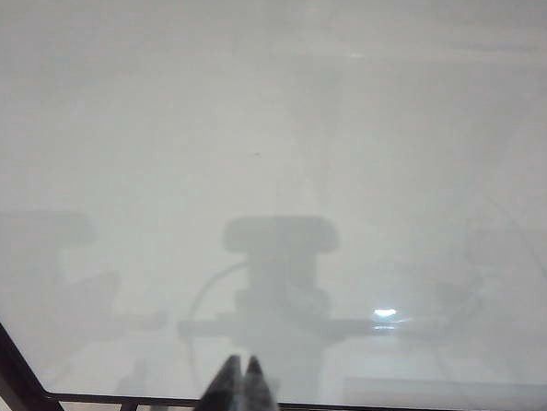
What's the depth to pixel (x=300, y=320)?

14.4 in

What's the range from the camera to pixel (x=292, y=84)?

9.2 in

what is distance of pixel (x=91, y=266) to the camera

13.1 in

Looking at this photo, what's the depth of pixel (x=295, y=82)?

9.2 in

